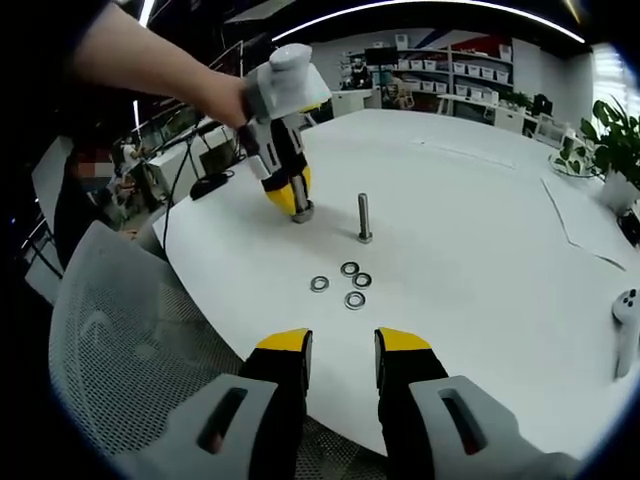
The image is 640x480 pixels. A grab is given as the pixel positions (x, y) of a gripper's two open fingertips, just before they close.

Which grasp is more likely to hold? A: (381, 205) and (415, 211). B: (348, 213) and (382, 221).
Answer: B

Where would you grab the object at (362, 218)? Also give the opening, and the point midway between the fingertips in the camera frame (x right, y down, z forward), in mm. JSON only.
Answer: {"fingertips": [[351, 220], [377, 217]], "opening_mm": 29, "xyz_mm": [35, -22, 231]}

